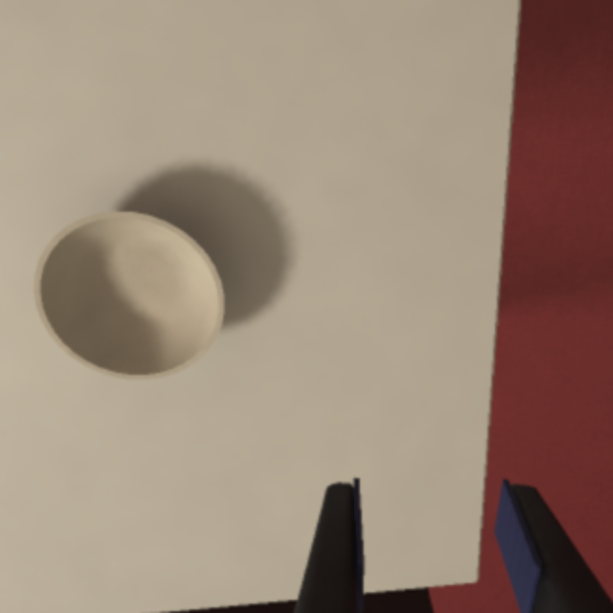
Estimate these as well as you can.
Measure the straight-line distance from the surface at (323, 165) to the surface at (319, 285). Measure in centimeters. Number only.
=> 6.7
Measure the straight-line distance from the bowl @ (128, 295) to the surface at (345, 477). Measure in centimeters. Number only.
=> 18.0
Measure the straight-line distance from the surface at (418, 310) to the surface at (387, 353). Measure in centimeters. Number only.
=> 3.3
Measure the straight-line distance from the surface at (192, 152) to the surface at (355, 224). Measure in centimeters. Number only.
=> 9.1
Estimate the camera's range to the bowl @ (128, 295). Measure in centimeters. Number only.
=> 33.9
